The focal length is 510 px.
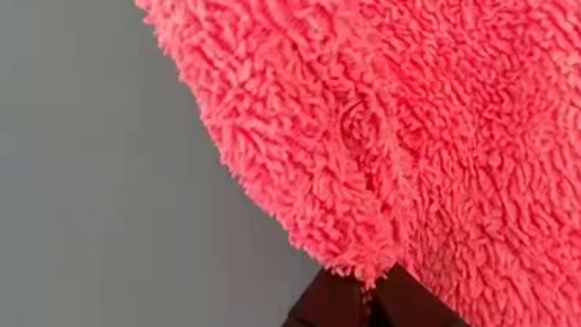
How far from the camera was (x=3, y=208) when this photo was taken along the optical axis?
0.653 feet

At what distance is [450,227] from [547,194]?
0.022 metres

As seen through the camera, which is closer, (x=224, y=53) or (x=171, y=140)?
(x=224, y=53)

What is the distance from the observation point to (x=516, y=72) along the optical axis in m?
0.112

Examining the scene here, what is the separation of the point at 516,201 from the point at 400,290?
4.5cm

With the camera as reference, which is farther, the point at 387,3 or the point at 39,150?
the point at 39,150

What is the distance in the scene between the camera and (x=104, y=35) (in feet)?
0.580

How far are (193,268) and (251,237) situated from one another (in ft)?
0.080

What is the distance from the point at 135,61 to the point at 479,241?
0.122 m

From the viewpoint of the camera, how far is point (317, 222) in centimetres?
9.5

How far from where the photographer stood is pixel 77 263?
0.184m

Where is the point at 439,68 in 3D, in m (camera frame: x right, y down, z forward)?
(0.034, -0.022, 0.116)

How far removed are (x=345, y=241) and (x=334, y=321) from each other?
2.5 centimetres

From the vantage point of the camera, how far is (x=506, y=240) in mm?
112

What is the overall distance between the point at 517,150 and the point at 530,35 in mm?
25

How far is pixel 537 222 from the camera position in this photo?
110 mm

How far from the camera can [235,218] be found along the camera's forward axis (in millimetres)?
157

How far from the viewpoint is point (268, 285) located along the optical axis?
0.152 m

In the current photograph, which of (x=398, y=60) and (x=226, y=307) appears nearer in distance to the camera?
(x=398, y=60)

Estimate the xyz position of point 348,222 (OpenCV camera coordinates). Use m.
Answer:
(0.011, 0.011, 0.095)

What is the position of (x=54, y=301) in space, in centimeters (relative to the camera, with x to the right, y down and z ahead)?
(-8.9, 5.2, 18.9)
